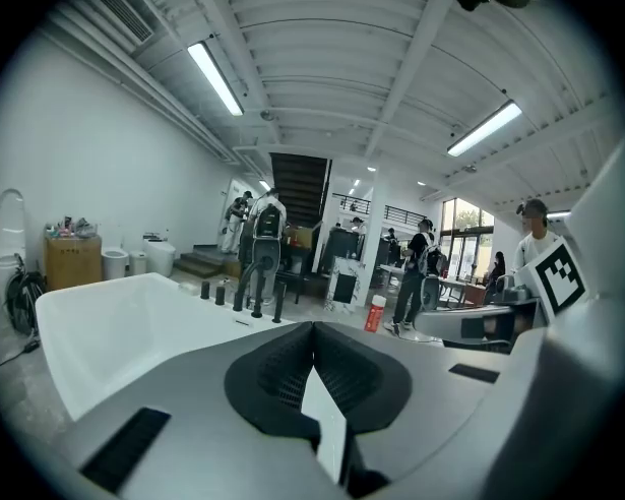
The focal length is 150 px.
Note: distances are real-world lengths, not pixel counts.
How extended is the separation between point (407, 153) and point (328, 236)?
8.968 ft

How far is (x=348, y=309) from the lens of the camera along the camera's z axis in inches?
108.05

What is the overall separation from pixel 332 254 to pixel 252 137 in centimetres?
362.4

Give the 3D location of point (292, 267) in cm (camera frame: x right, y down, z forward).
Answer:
(-46.6, 41.0, 349.6)

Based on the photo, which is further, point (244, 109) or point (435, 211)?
point (435, 211)

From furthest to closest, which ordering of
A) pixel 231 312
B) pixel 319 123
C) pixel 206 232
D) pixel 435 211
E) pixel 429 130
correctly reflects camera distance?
pixel 435 211 > pixel 206 232 > pixel 319 123 > pixel 429 130 > pixel 231 312

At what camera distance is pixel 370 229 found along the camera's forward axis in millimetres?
3172

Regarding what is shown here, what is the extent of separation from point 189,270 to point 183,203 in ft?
5.429

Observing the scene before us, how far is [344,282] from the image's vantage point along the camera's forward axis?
8.921 ft

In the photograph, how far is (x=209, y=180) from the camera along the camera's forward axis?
367.3 centimetres

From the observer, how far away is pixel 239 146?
317.1 centimetres

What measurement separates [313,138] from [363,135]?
1152 millimetres

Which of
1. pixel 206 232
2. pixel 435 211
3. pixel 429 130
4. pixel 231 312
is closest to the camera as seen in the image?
pixel 231 312

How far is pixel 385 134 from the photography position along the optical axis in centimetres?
244.9

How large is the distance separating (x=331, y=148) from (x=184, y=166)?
136.31 inches

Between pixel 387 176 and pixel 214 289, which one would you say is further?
pixel 387 176

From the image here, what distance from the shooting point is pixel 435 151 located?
7.908 feet

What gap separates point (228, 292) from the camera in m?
2.428

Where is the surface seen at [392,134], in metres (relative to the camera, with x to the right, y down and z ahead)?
(1.586, -2.268, 2.386)

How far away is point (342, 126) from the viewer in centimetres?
253.6

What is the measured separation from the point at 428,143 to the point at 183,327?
4020mm

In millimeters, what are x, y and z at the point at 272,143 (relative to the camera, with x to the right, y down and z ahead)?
(-1016, -2721, 3395)

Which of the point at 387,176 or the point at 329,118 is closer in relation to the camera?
the point at 329,118
